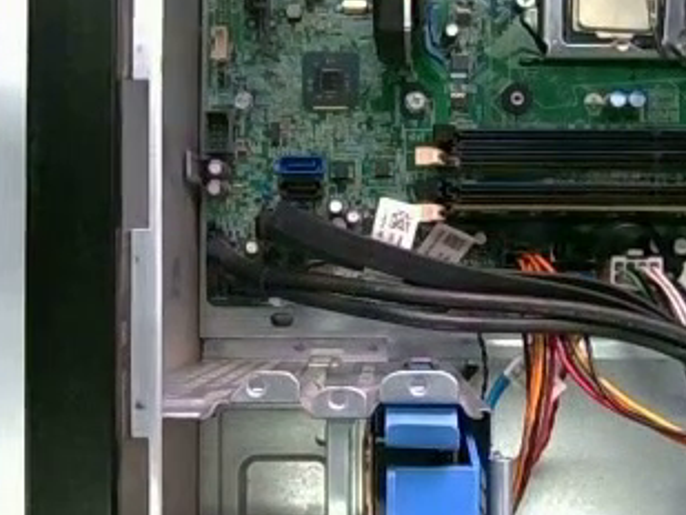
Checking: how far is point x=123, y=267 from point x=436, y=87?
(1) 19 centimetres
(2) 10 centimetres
1
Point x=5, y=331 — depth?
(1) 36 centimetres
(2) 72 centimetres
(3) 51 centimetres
1
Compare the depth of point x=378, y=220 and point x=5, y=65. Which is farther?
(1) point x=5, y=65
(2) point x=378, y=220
1
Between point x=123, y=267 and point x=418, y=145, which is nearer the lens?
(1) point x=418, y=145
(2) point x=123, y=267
2
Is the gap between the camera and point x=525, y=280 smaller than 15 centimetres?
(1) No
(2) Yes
1
